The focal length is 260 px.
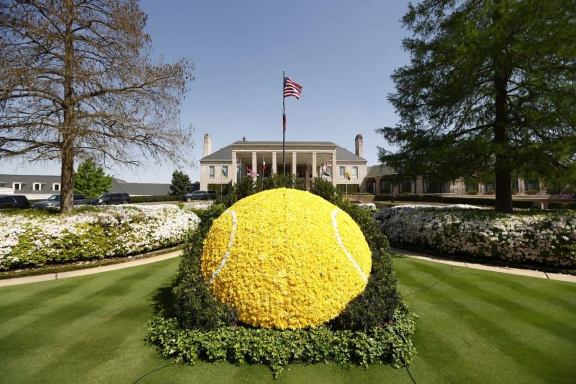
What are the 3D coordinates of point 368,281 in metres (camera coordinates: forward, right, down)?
(4.44, 1.37, 1.53)

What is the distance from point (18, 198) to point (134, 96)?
15.8 m

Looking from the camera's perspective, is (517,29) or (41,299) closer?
(41,299)

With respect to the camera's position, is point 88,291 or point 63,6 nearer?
point 88,291

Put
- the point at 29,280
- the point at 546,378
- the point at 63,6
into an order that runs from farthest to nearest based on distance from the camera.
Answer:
the point at 63,6 → the point at 29,280 → the point at 546,378

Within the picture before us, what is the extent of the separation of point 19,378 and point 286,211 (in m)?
4.19

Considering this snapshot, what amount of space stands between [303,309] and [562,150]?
452 inches

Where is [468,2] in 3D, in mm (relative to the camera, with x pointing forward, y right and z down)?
(12258, 8475, -8903)

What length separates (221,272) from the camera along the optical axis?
13.7 feet

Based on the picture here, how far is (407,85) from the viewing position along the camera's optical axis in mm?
13344

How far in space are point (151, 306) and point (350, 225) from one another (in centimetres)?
458

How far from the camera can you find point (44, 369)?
3586mm

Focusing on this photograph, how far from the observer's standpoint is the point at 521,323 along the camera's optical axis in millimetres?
4844

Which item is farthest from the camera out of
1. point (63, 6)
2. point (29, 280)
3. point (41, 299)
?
point (63, 6)

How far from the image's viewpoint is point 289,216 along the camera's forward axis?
442cm

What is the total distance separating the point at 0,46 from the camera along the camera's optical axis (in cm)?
1028

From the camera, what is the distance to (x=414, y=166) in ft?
40.2

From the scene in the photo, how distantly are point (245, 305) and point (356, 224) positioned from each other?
2.61 metres

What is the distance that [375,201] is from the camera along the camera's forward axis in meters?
38.2

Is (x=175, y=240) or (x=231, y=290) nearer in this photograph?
(x=231, y=290)

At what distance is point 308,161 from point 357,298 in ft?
151

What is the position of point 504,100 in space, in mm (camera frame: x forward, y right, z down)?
(11961, 9943, -4195)

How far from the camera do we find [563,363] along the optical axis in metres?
3.70
